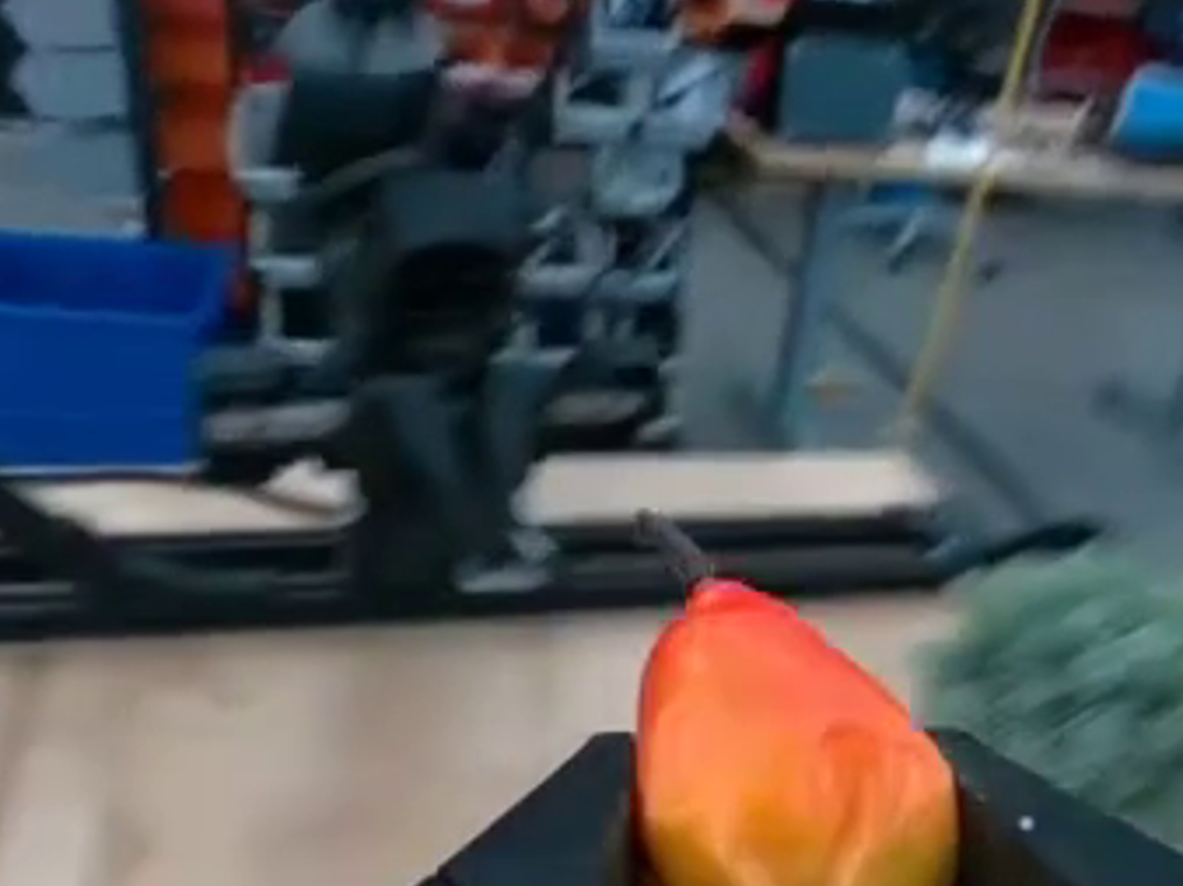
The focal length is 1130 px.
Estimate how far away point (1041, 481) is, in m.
2.830
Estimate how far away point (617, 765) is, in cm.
9.6
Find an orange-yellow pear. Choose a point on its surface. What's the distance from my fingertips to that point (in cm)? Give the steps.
Where the fingertips would meet: pixel (773, 773), depth ≈ 10.9 cm
Orange-yellow pear: pixel (789, 807), depth ≈ 8.7 cm
Forward = object depth − fingertip depth = 8.7 − 10.9 = -2.2 cm
Right of the fingertips ≈ -0.1 cm
Down from the fingertips ≈ -0.1 cm
Total distance = √(forward² + right² + down²) = √((-2.2)² + (-0.1)² + (-0.1)²) = 2.2 cm
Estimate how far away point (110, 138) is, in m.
2.526
